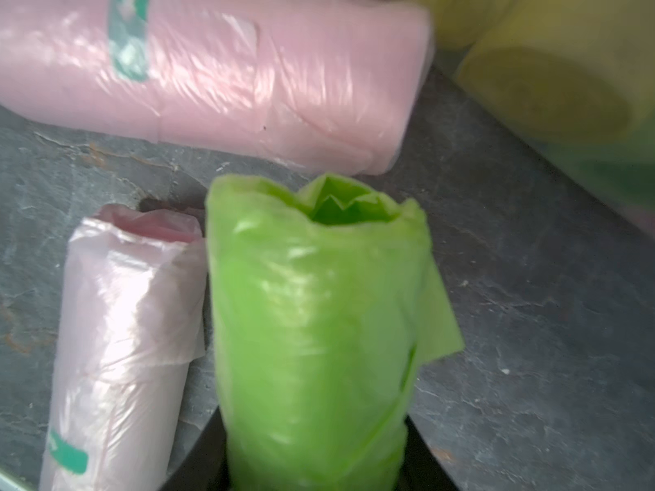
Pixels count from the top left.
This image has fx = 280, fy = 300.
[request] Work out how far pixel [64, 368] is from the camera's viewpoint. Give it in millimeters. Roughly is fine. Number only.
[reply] 96
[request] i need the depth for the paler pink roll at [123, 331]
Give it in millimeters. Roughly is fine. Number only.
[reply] 90
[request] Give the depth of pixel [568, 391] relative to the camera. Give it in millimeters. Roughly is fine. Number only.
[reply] 163
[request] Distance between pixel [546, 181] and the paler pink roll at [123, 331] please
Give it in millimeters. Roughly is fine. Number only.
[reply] 190
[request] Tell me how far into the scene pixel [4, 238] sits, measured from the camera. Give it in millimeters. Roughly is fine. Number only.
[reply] 121
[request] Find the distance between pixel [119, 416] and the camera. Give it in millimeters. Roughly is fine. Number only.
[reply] 97
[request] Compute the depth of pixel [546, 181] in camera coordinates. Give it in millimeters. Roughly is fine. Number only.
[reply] 140
